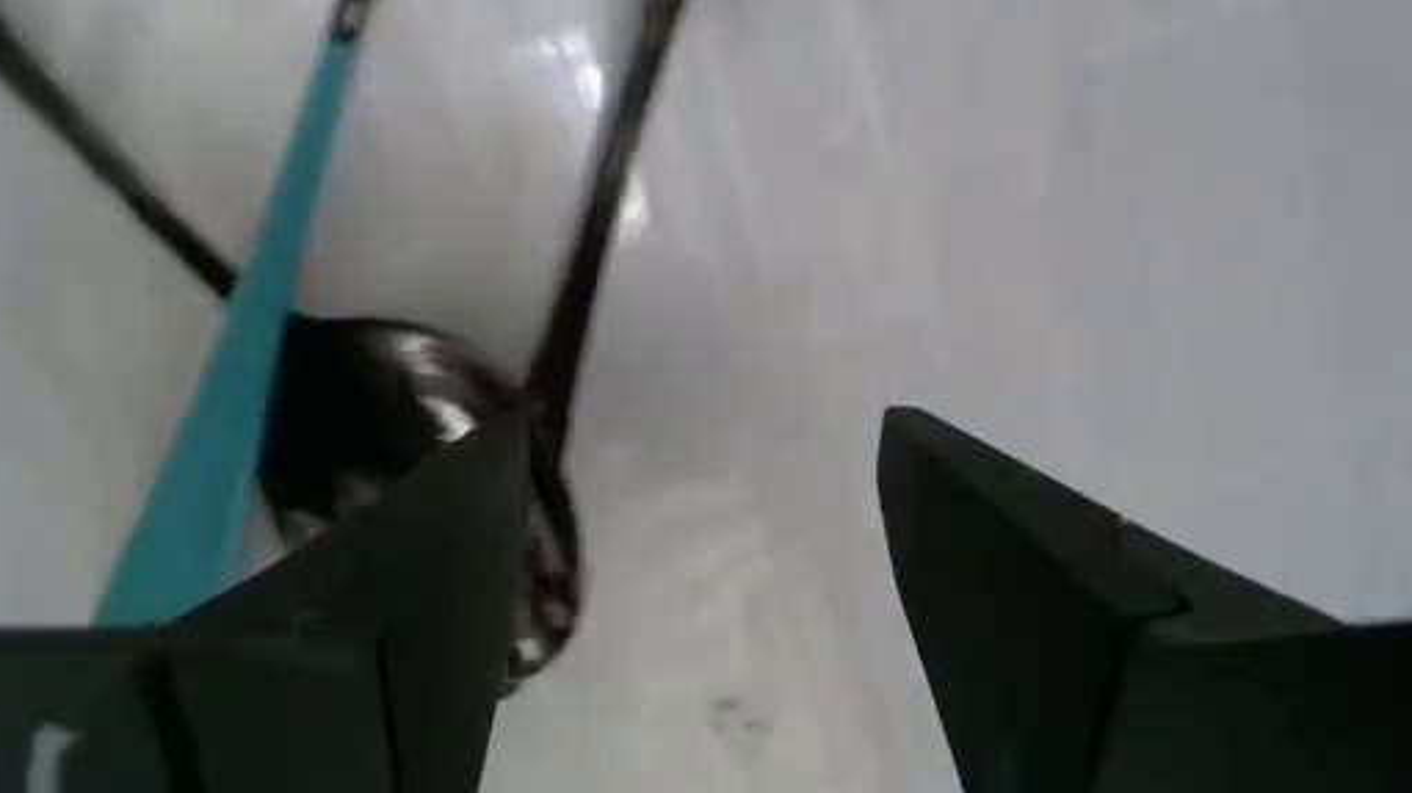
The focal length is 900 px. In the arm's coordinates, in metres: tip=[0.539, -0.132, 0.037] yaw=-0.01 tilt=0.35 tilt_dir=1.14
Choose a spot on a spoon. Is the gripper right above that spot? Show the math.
Spoon: pixel (390, 388)
Spot straight below the gripper: (634, 404)
Error right in the image ≈ -0.038 m
Error up in the image ≈ 0.005 m
Image right, in the arm's axes = (cos(yaw), sin(yaw)) = (cos(-0.01), sin(-0.01)) = (1.000, -0.010)
Image up, in the arm's axes = (-sin(yaw), cos(yaw)) = (0.010, 1.000)
Move = error right * image right + error up * image up = -0.038 * (1.000, -0.010) + 0.005 * (0.010, 1.000) = (-0.038, 0.005) m
Target = tip + move = (0.539, -0.132) + (-0.038, 0.005) = (0.501, -0.127) m
Distance to move = sqrt((-0.038)^2 + 0.005^2) = 0.038 m
Lined up (within 0.02 m)? 0.038 >= 0.02, so no
